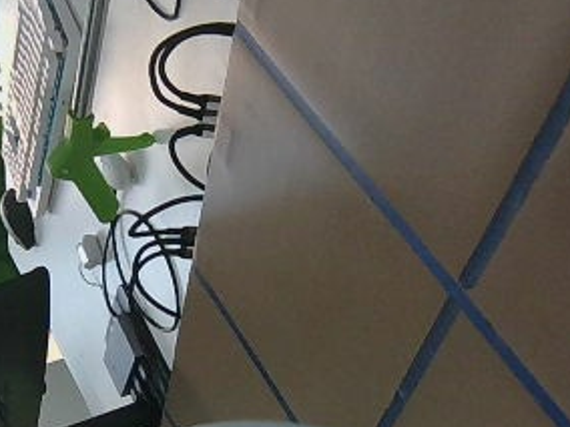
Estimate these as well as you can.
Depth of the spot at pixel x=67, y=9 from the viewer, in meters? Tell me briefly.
The spot at pixel x=67, y=9 sits 1.077 meters from the camera.
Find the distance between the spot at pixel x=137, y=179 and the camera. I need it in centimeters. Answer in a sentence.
The spot at pixel x=137, y=179 has a depth from the camera of 104.7 centimeters.
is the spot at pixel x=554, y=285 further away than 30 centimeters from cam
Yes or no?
Yes.
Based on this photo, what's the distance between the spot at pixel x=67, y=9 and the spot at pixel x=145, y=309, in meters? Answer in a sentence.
The distance separating the spot at pixel x=67, y=9 and the spot at pixel x=145, y=309 is roughly 0.369 meters.
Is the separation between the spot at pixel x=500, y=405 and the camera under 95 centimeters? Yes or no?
Yes.
